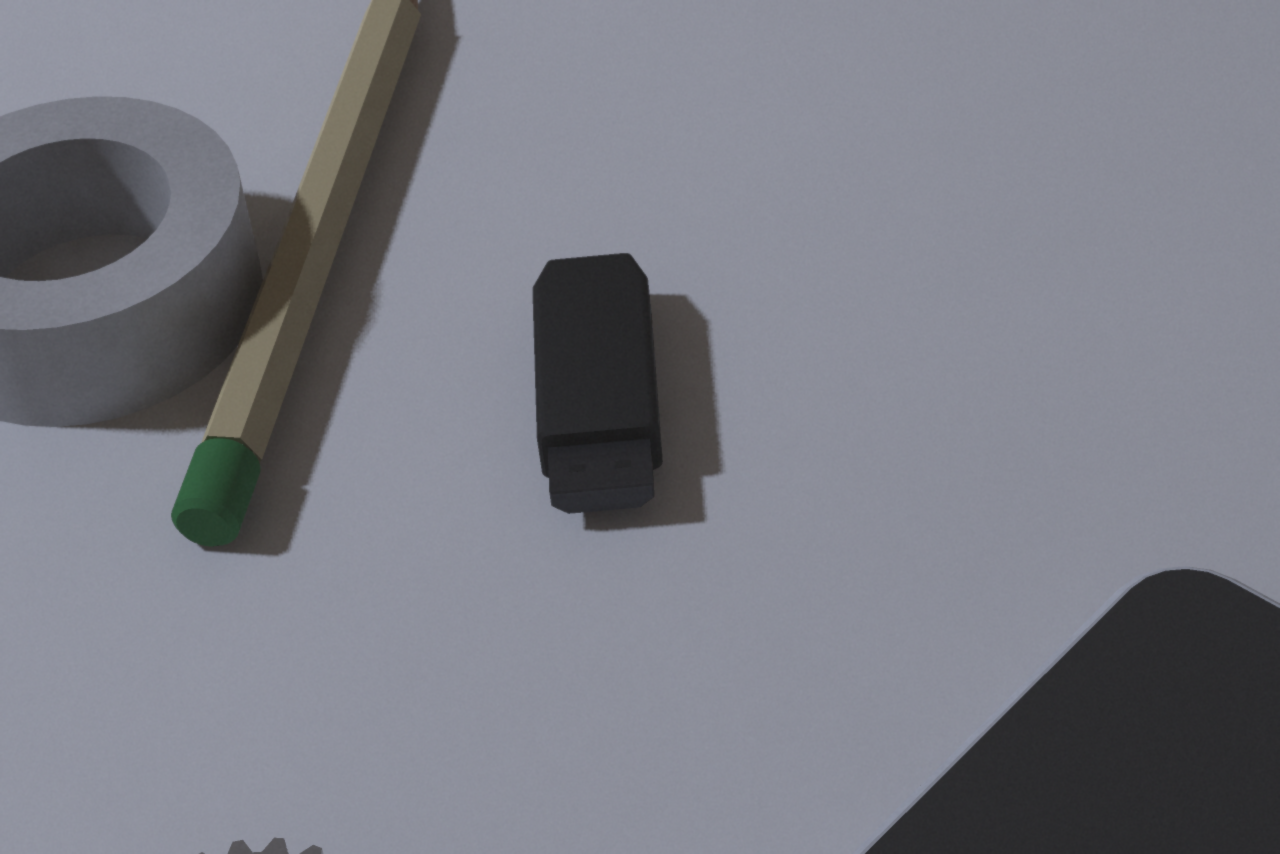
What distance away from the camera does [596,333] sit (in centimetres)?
39.3

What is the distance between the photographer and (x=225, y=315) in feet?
1.331

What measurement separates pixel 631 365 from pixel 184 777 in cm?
8.4

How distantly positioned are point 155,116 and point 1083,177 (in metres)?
0.140

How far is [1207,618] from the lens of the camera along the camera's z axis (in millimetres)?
348

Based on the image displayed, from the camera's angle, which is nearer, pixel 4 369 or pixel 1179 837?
pixel 1179 837

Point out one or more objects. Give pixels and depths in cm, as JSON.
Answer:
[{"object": "plug", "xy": [596, 383], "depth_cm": 38.6}]

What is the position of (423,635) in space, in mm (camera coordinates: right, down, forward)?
(-28, 27, 368)

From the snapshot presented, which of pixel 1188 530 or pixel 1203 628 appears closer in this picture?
pixel 1203 628

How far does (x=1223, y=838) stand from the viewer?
1.064 ft

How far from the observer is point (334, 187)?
1.384 ft

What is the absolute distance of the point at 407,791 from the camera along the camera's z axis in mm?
350

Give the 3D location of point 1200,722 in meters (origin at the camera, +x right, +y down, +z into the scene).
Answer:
(0.068, 0.036, 0.337)

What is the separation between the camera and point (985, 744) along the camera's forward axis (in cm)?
33.7

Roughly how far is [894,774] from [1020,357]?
0.251 feet

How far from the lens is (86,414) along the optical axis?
0.400 m

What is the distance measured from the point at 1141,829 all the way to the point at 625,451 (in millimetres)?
92

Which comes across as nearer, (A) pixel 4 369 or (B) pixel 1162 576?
(B) pixel 1162 576
